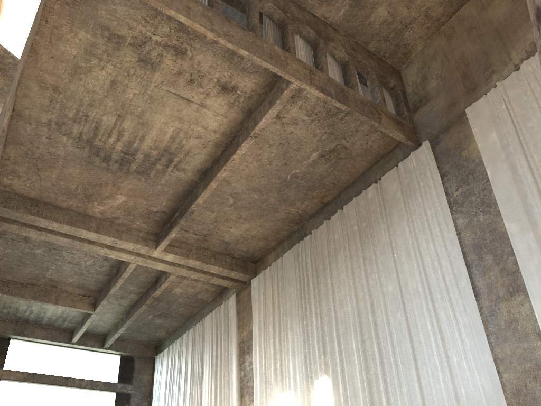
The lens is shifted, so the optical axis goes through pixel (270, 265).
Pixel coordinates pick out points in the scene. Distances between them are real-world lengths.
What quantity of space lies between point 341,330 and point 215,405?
662cm

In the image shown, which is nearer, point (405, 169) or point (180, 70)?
point (180, 70)

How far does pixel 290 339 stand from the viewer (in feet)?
42.9

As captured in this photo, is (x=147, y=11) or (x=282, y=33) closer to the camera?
(x=147, y=11)

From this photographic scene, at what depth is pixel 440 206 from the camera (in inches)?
382

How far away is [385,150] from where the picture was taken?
11697 mm

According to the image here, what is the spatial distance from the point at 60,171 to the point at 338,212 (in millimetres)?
7327

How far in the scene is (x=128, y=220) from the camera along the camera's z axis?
1382cm

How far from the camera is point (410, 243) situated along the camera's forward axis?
10.1m

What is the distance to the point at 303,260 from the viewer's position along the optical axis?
13496 millimetres

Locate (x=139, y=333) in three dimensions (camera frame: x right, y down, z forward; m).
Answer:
(-6.02, 3.10, 21.36)

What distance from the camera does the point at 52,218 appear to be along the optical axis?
12.9 meters

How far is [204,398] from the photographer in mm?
16731

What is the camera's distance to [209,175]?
11882 millimetres

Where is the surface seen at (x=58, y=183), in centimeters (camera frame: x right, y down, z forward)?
(-559, -218, 1226)

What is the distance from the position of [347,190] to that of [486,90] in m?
4.28

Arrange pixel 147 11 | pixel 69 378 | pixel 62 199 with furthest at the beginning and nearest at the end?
pixel 69 378 → pixel 62 199 → pixel 147 11

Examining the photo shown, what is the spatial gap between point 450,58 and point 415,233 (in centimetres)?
428

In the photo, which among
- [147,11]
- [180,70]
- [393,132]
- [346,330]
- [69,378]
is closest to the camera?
[147,11]

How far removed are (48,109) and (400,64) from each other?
28.4 ft

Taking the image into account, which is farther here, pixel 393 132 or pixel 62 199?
pixel 62 199

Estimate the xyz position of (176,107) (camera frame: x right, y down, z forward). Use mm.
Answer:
(-2086, -3498, 10269)

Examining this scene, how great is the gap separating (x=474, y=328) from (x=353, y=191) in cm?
548
